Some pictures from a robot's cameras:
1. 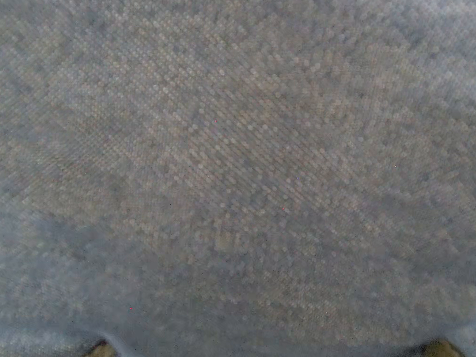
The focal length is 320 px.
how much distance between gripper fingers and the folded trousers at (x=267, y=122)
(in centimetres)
Approx. 6.3 cm
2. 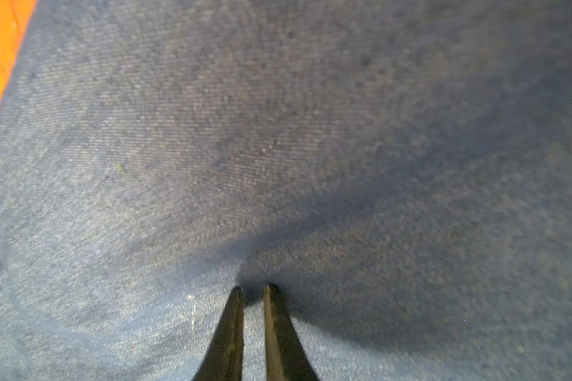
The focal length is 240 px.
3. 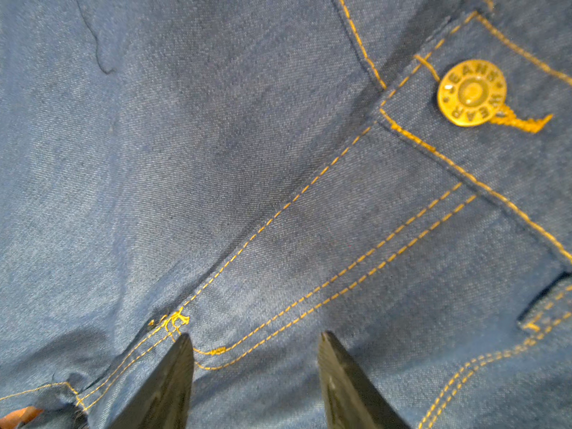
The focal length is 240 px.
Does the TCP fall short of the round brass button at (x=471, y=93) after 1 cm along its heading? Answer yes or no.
Yes
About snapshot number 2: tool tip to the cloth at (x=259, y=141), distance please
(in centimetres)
Approx. 6.0 cm
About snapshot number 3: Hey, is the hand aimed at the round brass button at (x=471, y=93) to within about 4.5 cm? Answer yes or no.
No
